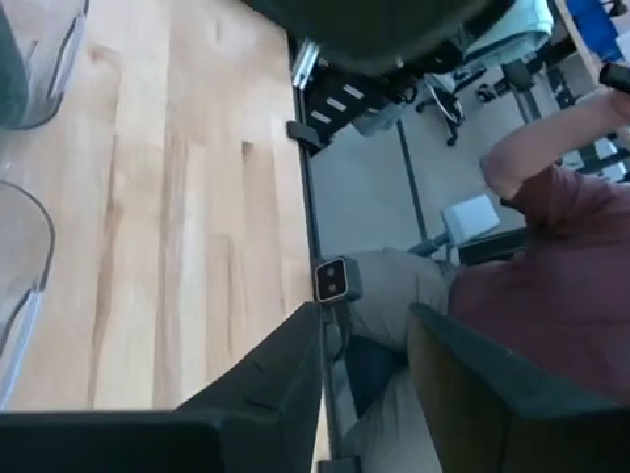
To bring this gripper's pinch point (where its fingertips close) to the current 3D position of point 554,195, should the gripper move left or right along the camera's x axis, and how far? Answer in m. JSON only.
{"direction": "right", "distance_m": 0.410}

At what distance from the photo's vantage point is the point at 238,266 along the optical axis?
1.408ft

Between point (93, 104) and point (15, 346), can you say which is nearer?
point (15, 346)

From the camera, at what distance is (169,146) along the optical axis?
427 millimetres

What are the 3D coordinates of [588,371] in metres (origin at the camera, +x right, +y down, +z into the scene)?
(0.418, 0.205, 0.636)

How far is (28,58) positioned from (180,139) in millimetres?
141

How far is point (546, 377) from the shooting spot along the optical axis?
6.5 cm

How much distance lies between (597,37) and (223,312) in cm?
375.8

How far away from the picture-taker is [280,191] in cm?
51.6

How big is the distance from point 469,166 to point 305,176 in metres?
3.083

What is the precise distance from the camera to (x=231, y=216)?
0.448 meters

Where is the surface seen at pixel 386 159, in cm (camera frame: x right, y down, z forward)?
(41.6, -44.6, 247.0)

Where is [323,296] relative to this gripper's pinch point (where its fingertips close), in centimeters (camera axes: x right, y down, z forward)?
(-0.2, 4.6, 36.4)

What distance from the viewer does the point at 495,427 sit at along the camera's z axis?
2.40 inches

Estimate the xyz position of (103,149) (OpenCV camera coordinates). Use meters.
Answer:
(-0.188, -0.077, 0.377)

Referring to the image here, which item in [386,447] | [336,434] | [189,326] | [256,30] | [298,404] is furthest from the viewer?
[386,447]

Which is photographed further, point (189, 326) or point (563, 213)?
point (563, 213)

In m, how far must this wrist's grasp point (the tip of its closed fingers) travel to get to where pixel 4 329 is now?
0.278

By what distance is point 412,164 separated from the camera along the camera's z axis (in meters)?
2.656

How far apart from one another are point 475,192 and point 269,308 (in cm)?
310.5

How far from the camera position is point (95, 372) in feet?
1.000

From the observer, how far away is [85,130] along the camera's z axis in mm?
372

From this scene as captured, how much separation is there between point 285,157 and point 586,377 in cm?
55.7

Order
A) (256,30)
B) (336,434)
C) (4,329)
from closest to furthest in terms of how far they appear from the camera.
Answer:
(4,329), (336,434), (256,30)

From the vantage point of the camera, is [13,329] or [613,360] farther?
[613,360]

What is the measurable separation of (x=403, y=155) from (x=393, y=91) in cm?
188.5

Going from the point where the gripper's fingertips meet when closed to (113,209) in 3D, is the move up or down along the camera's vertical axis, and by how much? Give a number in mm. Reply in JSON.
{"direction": "up", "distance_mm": 43}
